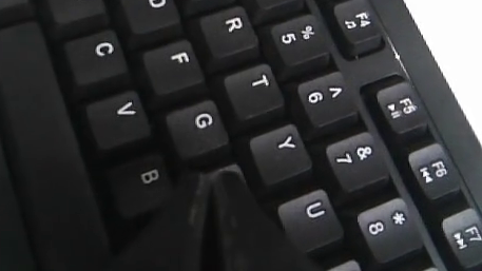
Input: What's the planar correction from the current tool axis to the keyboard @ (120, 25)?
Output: Move the gripper 25 millimetres to the left and 39 millimetres up.
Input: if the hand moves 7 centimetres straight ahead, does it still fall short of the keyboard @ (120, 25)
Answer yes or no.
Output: no
